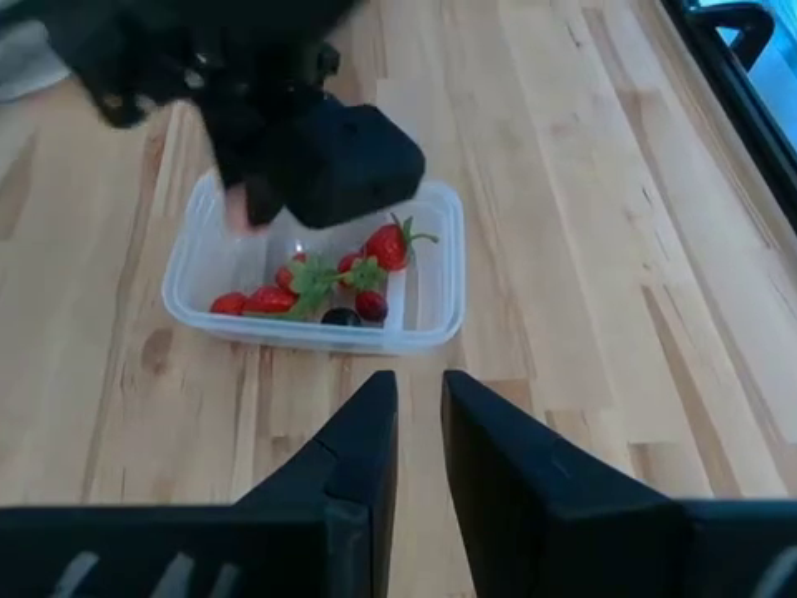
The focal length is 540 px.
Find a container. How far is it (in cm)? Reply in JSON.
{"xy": [221, 263], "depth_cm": 37.4}
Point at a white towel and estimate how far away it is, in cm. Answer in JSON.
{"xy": [15, 77], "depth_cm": 44.7}
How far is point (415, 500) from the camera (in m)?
0.298
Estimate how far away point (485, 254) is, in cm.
39.0
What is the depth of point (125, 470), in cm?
29.8
